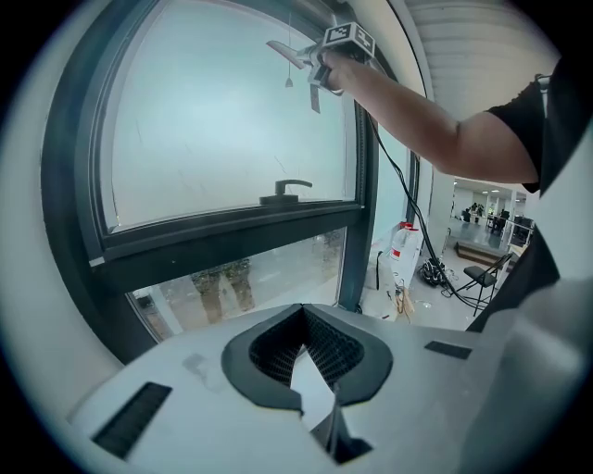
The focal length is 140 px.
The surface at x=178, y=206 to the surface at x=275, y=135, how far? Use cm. 30.9 cm.
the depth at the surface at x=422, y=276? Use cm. 167.1 cm.
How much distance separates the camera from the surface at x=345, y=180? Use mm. 601 mm.
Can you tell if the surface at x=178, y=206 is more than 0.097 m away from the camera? Yes.
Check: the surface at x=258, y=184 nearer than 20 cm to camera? No.
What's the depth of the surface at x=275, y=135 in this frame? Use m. 0.340 m.
